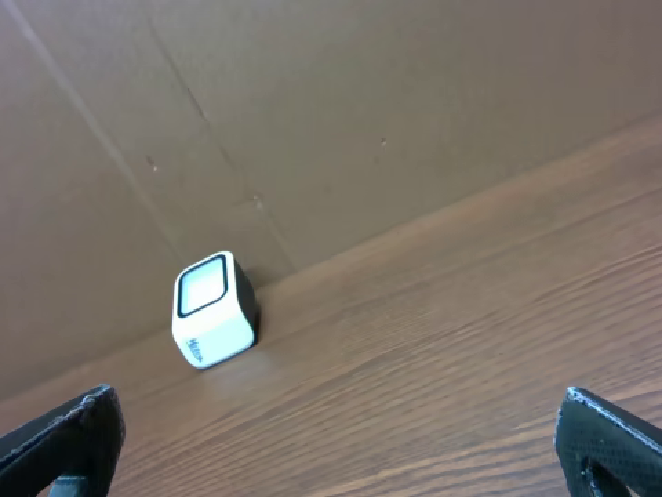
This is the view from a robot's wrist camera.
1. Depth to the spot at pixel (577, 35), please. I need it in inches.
I'd estimate 21 in.
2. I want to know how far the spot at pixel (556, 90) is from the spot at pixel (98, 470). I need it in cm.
Just about 63 cm.
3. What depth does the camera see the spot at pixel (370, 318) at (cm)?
Around 48 cm.
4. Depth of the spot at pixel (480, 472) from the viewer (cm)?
Depth: 28 cm.
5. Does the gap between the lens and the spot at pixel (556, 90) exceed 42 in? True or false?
false
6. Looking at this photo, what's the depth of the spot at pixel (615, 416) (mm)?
That's 76 mm.
